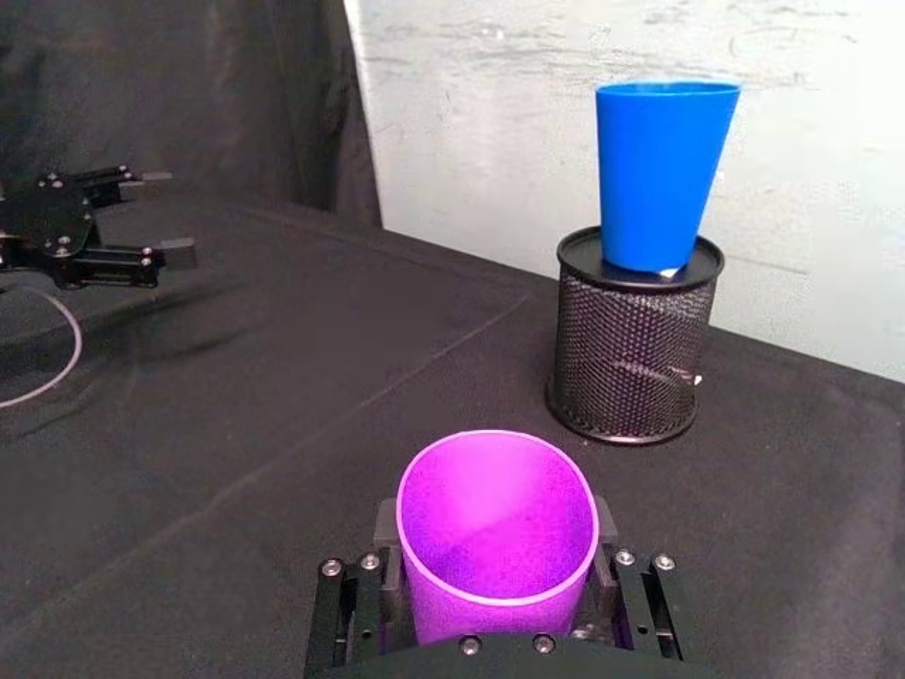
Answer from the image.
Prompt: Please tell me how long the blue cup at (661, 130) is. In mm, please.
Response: Somewhere around 94mm.

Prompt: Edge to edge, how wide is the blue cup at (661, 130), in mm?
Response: Looks like 50mm.

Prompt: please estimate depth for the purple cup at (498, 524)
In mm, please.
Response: It's 172mm away.

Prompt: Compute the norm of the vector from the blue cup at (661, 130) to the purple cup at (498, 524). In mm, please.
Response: Around 177mm.

